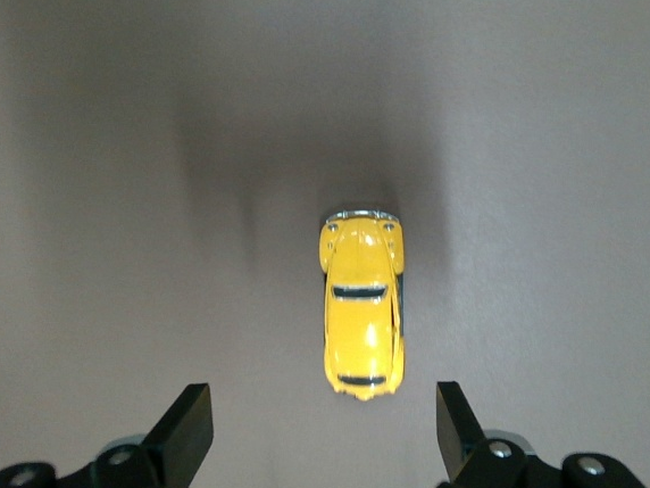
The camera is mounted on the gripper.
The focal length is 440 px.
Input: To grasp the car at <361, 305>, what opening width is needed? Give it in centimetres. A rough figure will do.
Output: 4 cm
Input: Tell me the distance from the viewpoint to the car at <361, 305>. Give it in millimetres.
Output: 221 mm
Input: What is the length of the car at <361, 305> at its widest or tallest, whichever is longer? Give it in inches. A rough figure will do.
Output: 4 in
